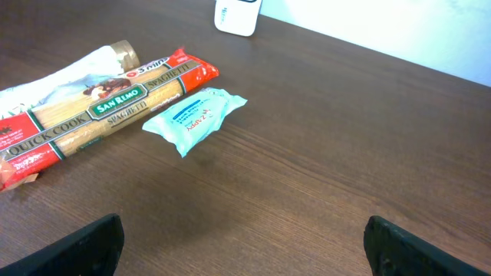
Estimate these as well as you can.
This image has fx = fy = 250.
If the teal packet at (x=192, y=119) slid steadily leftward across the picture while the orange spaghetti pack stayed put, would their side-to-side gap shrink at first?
yes
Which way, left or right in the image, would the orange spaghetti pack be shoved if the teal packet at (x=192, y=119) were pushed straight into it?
left
